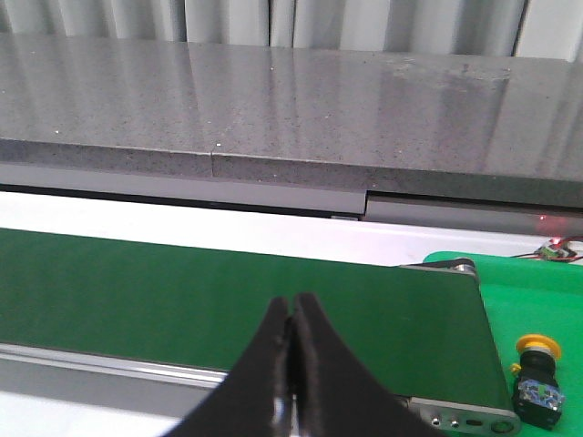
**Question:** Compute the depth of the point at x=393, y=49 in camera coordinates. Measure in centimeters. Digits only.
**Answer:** 109.3

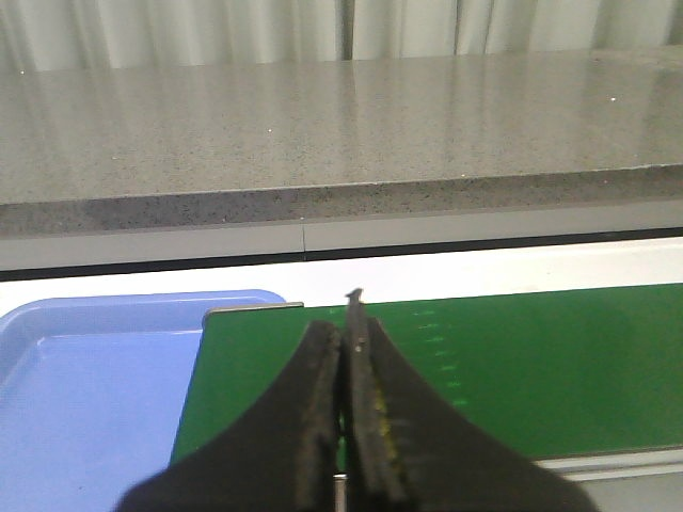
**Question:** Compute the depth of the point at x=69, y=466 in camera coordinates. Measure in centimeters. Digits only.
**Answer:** 37.4

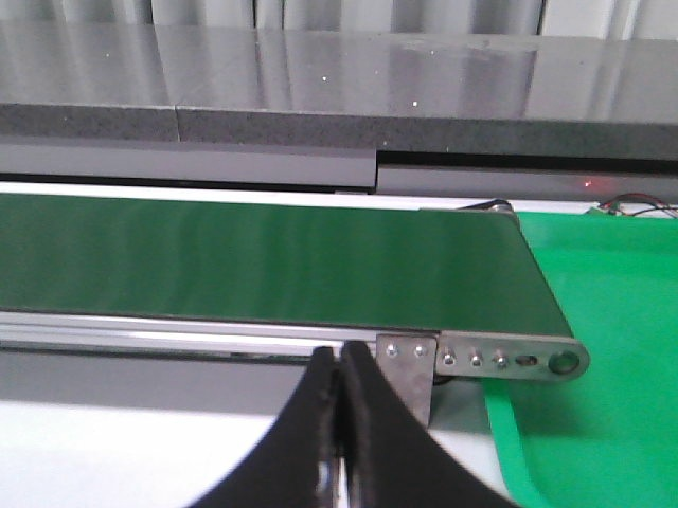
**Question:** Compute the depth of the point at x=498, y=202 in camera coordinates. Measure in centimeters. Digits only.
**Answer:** 43.9

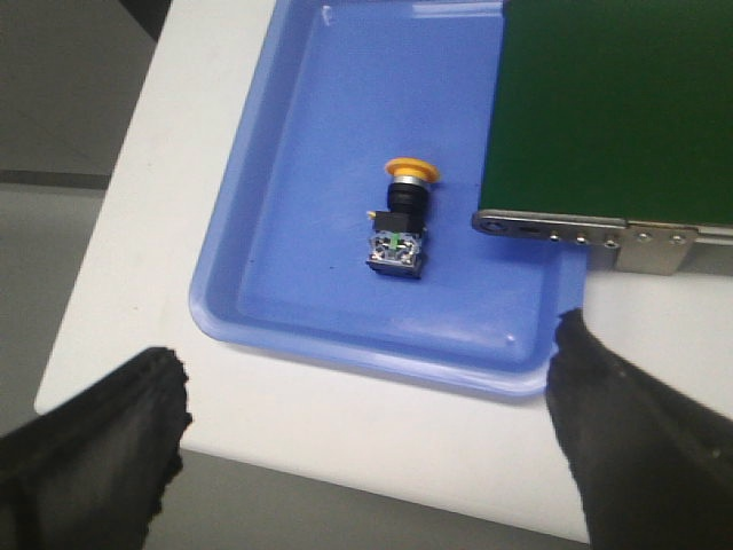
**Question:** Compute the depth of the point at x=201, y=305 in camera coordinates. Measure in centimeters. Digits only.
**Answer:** 39.4

